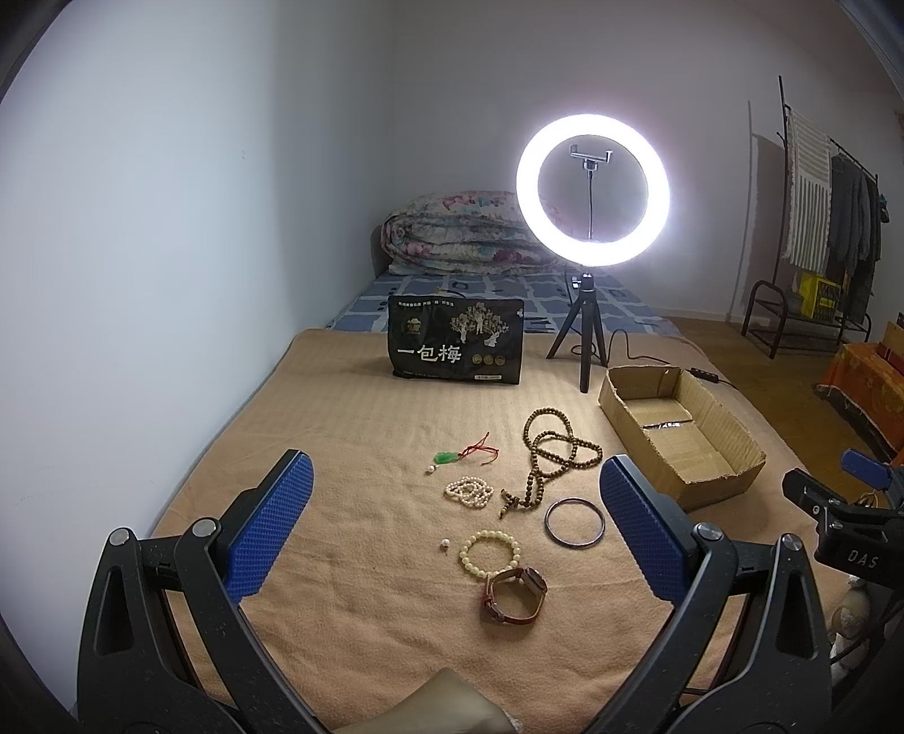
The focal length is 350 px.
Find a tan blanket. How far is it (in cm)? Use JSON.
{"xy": [362, 607], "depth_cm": 25.6}
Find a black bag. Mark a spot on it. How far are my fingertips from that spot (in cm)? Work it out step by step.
Where the fingertips would meet: at (452, 447), depth ≈ 13.1 cm
Black bag: at (447, 337), depth ≈ 59.7 cm
Ahead = object depth − fingertip depth = 59.7 − 13.1 = 46.6 cm
Right of the fingertips ≈ -1.0 cm
Down from the fingertips ≈ -6.7 cm
Straight-line distance = √(ahead² + right² + down²) = √(46.6² + (-1.0)² + (-6.7)²) = 47.1 cm
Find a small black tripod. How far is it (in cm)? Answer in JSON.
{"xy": [585, 304], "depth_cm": 57.9}
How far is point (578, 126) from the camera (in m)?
0.434
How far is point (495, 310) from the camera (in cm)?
57.2
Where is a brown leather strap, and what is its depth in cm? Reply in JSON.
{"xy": [531, 577], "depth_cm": 27.1}
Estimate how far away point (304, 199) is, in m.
0.727
